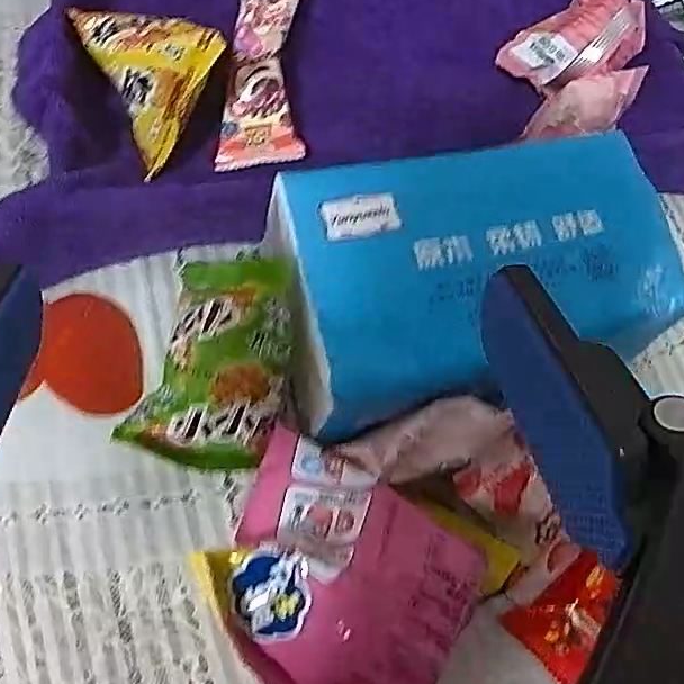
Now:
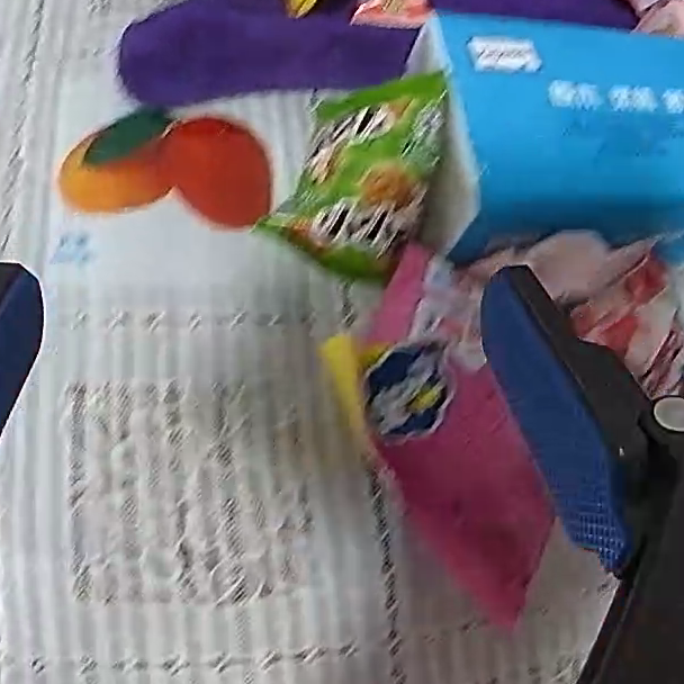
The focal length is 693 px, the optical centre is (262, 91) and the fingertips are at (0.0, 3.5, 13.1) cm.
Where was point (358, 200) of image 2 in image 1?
[209, 404]
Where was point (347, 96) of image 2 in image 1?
[208, 262]
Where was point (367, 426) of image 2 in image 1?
[236, 629]
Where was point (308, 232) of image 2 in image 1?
[165, 436]
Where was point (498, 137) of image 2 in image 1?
[353, 321]
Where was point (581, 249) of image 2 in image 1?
[459, 415]
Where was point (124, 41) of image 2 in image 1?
out of view
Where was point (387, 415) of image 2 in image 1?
[255, 614]
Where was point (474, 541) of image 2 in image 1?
out of view
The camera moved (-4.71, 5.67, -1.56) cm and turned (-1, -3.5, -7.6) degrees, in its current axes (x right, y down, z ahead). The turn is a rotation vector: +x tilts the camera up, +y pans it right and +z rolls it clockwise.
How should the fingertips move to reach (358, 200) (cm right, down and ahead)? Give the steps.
Match in image 1: (209, 404)
Lens distortion: too large to triangulate
Depth by eye ≈ 22.0 cm
Right of the camera = (x − centre x) × depth ÷ focal length = (358 − 262) × 22.0 ÷ 693 = 3.0 cm
Down from the camera = (y − centre y) × depth ÷ focal length = (200 − 91) × 22.0 ÷ 693 = 3.5 cm
From the fingertips = (right, down, depth) − fingertips = (3.0, 3.5, 22.0) − (0.0, 3.5, 13.1) = (3.0, 0.0, 8.9) cm
Between the fingers? no
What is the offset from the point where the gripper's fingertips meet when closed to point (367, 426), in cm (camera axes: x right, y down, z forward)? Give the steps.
Match in image 1: (236, 629)
Lens distortion: too large to triangulate
Depth by eye ≈ 17.3 cm
Right of the camera ≈ 2.9 cm
Down from the camera ≈ 9.2 cm
From the fingertips = (right, down, depth) − fingertips = (2.9, 9.2, 17.3) − (0.0, 3.5, 13.1) = (2.9, 5.7, 4.2) cm
Between the fingers? no
